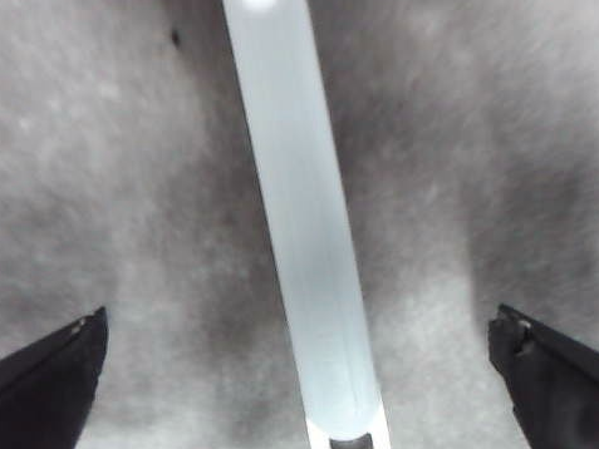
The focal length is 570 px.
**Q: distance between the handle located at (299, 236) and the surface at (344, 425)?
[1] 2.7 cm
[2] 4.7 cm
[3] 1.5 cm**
2

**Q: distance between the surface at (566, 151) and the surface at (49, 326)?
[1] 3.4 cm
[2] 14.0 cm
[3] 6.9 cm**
2

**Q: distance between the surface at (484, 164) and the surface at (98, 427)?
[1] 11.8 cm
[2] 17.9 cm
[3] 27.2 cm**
1

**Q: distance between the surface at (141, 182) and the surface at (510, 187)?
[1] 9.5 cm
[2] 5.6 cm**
1

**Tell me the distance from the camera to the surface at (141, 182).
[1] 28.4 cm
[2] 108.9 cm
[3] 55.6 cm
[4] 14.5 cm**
4

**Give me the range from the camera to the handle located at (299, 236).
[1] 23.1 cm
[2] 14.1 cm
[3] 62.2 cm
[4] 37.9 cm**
2

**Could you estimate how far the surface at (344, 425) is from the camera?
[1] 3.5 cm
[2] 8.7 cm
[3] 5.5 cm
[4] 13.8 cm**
4

